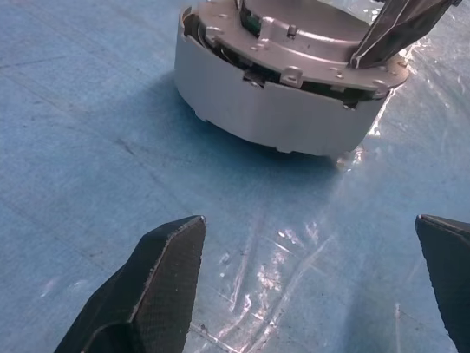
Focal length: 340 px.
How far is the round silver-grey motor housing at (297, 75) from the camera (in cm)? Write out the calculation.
Real size ≈ 8.7 cm
Opposite edges: (175, 65), (398, 84)
Size in the image = √((398 − 175)² + (84 − 65)²) = 224 px
Depth = focal length × real size / size in the image = 340 × 8.7 / 224 = 13.2 cm
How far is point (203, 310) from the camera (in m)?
0.100
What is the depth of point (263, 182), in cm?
14.0
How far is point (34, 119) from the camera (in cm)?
12.2
